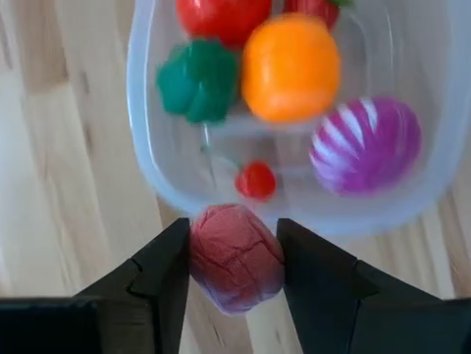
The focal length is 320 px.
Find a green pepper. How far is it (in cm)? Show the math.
Pixel: (196, 81)
Endpoints: (197, 37), (197, 123)
Apparent size = 123 - 37 = 86 px
Physical size ≈ 4.3 cm
Distance from the camera = focal length · physical size / apparent size = 320 · 4.3 / 86 = 16.0 cm
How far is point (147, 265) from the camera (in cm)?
7.0
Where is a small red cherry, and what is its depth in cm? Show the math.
Pixel: (256, 181)
Endpoints: (241, 169), (273, 194)
Apparent size = √((273 - 241)² + (194 - 169)²) = 41 px
Physical size ≈ 2.6 cm
Distance from the camera = focal length · physical size / apparent size = 320 · 2.6 / 41 = 20.3 cm
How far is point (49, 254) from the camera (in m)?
0.24
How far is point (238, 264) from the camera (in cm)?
8.9
